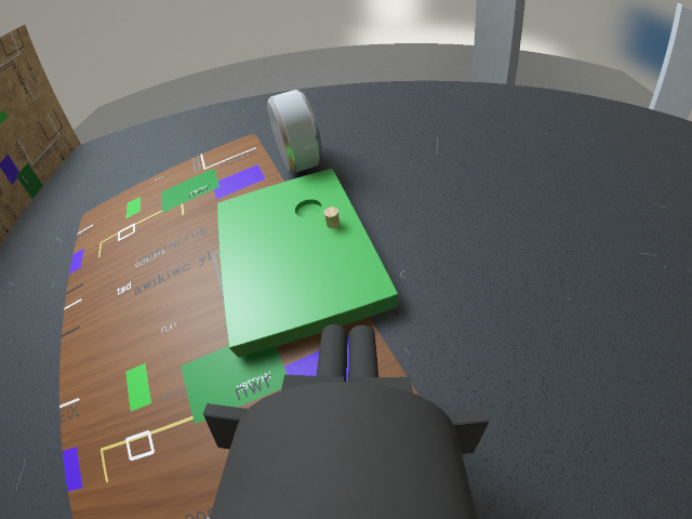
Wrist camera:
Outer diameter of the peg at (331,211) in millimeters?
11 mm
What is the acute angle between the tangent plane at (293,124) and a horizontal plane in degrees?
55 deg
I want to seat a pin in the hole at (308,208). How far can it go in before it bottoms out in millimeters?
6 mm
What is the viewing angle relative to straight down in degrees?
40 deg
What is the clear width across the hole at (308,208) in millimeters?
24 mm
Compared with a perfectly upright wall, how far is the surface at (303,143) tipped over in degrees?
8 deg
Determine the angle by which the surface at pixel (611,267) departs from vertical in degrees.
90 deg
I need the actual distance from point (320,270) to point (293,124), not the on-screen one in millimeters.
142 mm
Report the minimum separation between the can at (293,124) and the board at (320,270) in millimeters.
12 mm
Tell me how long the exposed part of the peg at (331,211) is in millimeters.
13 mm
